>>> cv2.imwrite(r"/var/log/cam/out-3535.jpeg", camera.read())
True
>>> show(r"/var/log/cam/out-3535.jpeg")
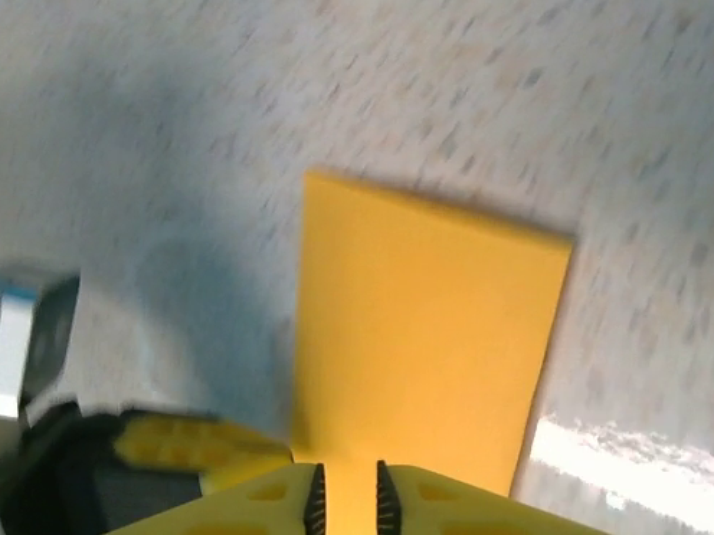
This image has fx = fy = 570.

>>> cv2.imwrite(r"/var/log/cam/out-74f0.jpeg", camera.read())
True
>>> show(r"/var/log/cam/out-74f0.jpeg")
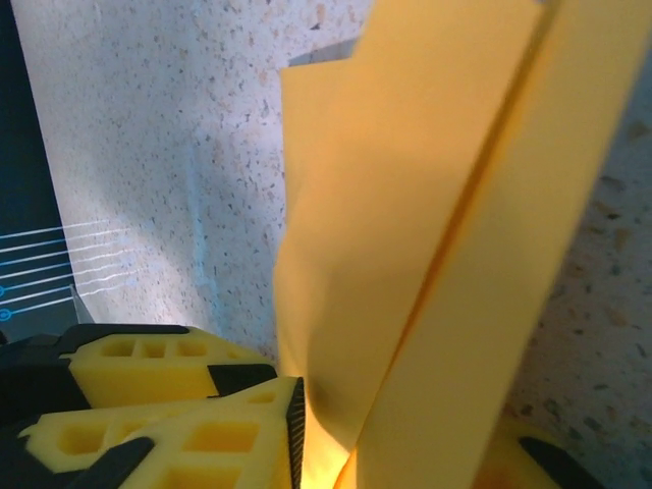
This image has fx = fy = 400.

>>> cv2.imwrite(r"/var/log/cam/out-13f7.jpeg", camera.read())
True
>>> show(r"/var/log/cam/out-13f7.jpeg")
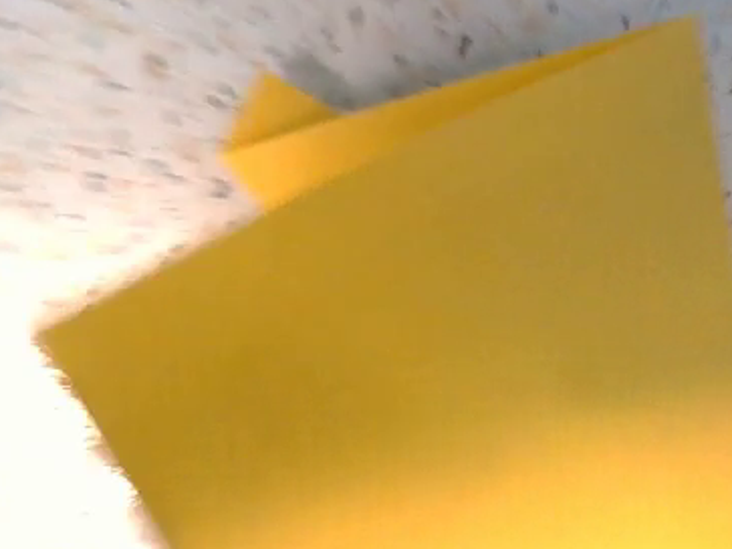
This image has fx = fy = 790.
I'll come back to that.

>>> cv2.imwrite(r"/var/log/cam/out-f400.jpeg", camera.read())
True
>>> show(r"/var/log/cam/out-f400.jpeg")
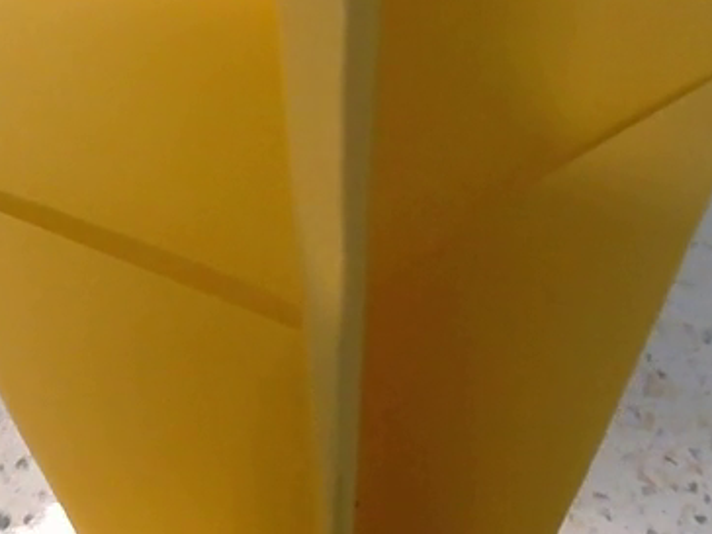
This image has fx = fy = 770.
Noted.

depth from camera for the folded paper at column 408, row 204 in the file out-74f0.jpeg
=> 7.1 cm
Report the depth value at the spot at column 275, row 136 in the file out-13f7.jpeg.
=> 15.3 cm
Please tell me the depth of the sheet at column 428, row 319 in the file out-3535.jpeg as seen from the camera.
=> 16.7 cm
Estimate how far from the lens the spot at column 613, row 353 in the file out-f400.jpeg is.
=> 9.3 cm
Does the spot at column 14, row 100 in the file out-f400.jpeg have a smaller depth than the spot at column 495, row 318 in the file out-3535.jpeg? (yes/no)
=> Yes
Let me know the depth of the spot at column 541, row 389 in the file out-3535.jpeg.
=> 14.6 cm
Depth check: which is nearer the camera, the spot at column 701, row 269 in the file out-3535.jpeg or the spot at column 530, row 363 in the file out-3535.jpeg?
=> The spot at column 701, row 269 in the file out-3535.jpeg
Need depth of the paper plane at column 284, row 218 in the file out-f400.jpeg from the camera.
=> 8.7 cm
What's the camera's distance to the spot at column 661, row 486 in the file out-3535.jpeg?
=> 13.0 cm
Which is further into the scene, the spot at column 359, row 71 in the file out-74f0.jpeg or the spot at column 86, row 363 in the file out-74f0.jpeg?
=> The spot at column 86, row 363 in the file out-74f0.jpeg
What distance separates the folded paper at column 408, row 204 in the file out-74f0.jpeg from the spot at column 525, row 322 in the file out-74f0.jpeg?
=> 2.7 cm
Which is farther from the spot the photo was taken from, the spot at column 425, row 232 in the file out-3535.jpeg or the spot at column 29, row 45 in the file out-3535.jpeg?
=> The spot at column 29, row 45 in the file out-3535.jpeg
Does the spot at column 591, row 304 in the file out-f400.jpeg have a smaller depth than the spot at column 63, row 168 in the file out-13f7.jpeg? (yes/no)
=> Yes
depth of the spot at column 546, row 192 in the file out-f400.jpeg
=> 8.8 cm
